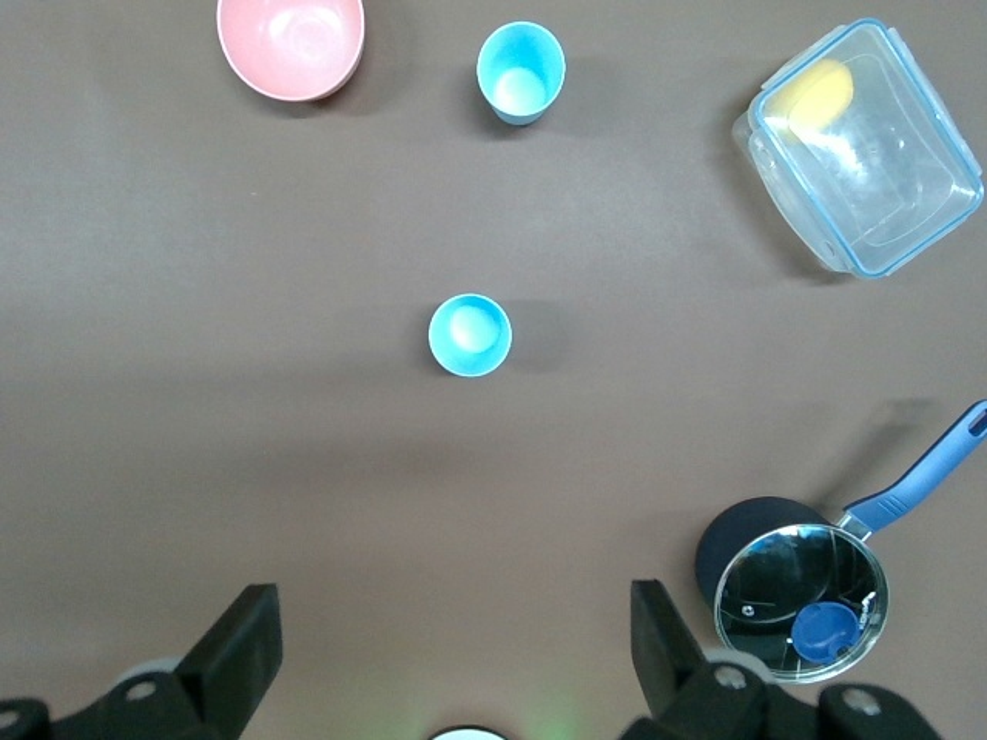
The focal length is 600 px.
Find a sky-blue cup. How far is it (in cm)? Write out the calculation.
Location: (522, 60)
Opposite edges: (494, 31), (548, 106)
Size in the image = sqrt((548 - 494)^2 + (106 - 31)^2) = 92 px
Actual size: about 8.4 cm
Depth = focal length * actual size / size in the image = 600 * 8.4 / 92 = 54.8 cm
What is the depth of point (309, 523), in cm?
68.1
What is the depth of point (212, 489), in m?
0.678
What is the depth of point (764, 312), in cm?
62.6
